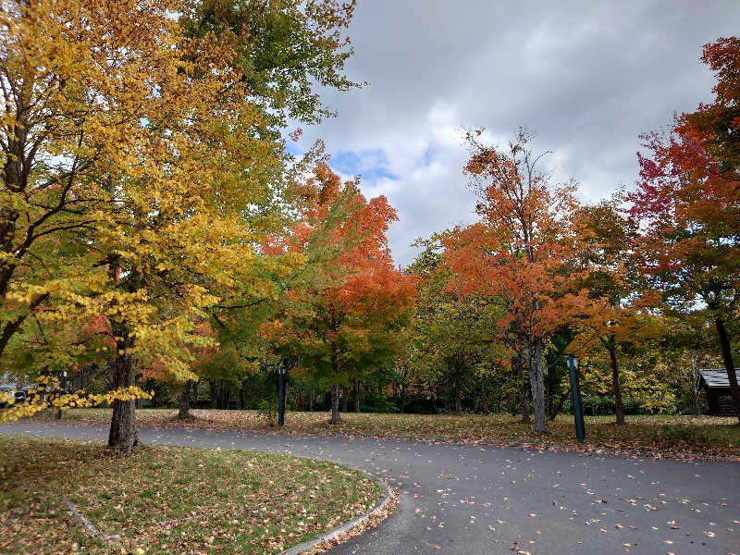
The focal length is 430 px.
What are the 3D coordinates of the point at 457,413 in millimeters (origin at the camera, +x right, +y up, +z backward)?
(5515, -8549, -26922)

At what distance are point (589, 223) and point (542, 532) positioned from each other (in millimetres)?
13150

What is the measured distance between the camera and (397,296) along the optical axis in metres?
17.0

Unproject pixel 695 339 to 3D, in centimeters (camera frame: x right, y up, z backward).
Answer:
(1110, -210, -1456)

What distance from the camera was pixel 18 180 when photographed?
237 inches

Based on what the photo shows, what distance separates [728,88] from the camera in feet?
31.1

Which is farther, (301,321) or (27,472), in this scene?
(301,321)

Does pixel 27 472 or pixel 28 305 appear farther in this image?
pixel 27 472

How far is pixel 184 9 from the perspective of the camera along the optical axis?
1056 centimetres

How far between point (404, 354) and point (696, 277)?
12435 millimetres

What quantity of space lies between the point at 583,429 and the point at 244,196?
12336 millimetres

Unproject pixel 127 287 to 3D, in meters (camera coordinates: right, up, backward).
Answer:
(-5.33, -0.21, -9.38)

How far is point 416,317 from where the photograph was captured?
2358cm

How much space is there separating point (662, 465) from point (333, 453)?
26.8 feet

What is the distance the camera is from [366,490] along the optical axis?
7871 millimetres

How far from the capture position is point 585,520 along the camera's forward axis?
635 cm

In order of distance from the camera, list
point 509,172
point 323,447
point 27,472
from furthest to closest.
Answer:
point 509,172, point 323,447, point 27,472

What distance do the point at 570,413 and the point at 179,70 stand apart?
102ft

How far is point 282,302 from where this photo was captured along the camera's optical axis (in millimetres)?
10422

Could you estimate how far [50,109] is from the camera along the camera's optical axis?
5.61 metres

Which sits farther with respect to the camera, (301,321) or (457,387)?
(457,387)

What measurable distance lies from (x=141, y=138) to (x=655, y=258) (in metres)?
14.5

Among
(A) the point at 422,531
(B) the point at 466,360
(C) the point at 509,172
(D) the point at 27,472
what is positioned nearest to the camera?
(A) the point at 422,531
